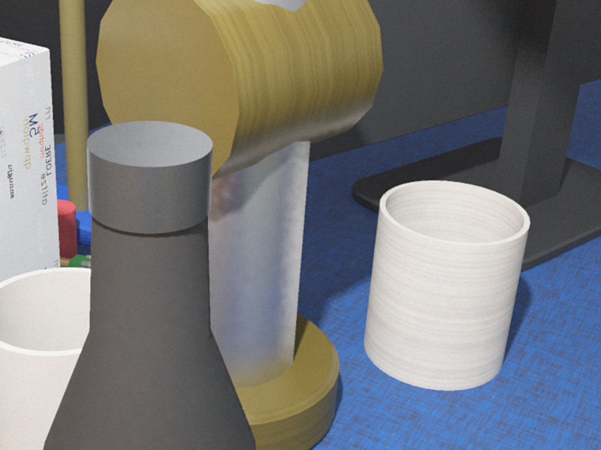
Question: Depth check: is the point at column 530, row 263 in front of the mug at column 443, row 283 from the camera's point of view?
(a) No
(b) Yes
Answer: (a) No

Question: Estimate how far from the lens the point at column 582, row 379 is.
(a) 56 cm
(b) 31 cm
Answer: (a) 56 cm

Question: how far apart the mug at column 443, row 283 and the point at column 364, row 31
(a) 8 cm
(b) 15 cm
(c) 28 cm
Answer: (b) 15 cm

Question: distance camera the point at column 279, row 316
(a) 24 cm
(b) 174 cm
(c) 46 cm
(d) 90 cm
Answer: (c) 46 cm

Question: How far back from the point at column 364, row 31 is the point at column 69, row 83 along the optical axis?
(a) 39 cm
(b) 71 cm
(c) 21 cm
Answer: (c) 21 cm

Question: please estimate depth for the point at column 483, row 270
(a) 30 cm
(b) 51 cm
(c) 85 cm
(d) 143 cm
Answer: (b) 51 cm

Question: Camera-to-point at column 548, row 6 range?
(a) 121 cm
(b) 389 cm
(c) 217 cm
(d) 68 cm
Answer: (d) 68 cm

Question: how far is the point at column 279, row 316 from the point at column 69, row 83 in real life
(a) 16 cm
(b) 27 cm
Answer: (b) 27 cm

